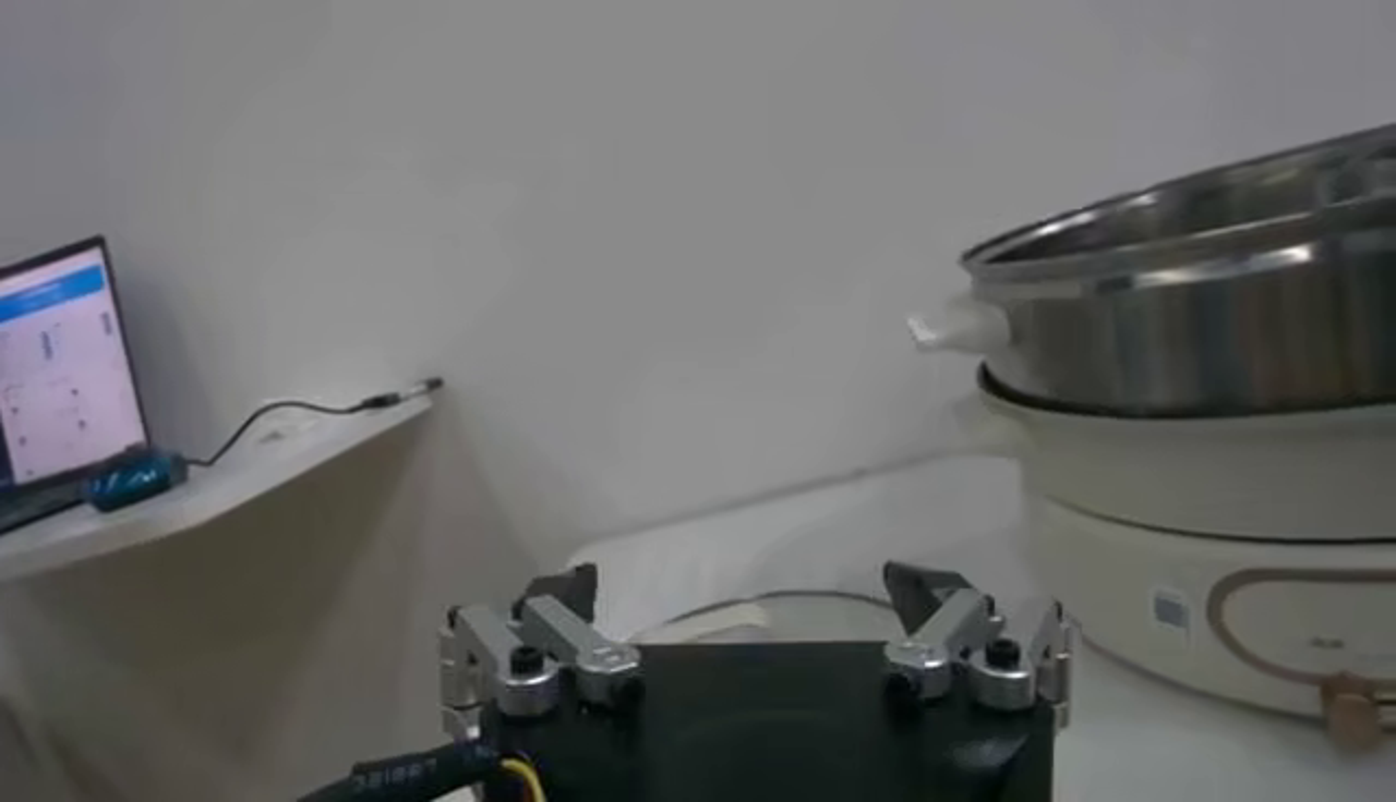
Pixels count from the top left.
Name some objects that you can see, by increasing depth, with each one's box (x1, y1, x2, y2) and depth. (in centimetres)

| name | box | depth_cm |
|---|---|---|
| stainless steel steamer pot | [910, 124, 1396, 416] | 25.1 |
| white electric cooker | [910, 126, 1396, 750] | 27.7 |
| laptop | [0, 235, 148, 532] | 78.0 |

